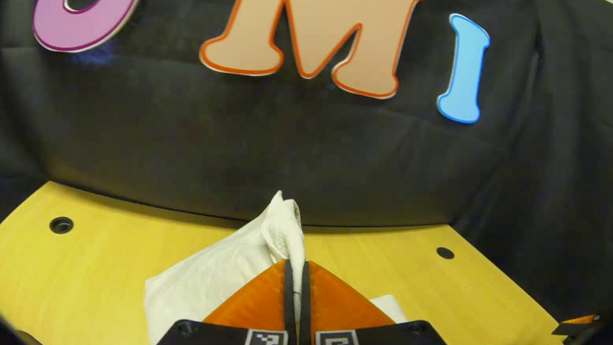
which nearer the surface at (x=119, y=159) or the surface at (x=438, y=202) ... surface at (x=119, y=159)
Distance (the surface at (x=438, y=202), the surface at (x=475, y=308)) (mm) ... 327
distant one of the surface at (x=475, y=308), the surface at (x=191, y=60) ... surface at (x=475, y=308)
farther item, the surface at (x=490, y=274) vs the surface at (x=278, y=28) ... surface at (x=490, y=274)
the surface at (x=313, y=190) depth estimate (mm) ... 475
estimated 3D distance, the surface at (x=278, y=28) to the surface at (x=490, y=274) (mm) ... 747
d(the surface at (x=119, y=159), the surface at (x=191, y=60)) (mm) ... 221
